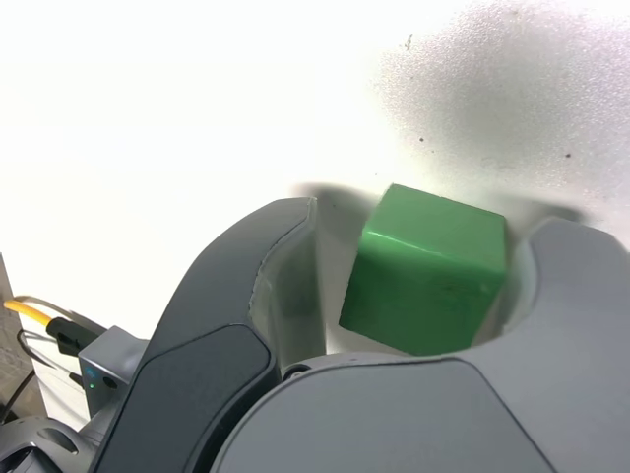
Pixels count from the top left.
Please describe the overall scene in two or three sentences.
A grey robotic gripper is positioned with its fingers on either side of a green block on a bright white surface. Part of another grey mechanical device, with cables attached, is visible at the lower left. The surface bears a few small dark specks and soft shadows.
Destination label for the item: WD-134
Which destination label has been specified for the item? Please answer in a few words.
Label WD-134
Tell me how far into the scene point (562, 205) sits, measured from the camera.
12.5cm
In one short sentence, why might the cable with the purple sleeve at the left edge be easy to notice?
The sleeve at the left edge is yellow-orange rather than purple, and it stands out against the white surface.
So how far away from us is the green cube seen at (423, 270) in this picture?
10.9cm
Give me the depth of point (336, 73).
13.4cm
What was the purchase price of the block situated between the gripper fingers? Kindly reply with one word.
Unknown
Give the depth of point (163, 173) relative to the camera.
18.6cm
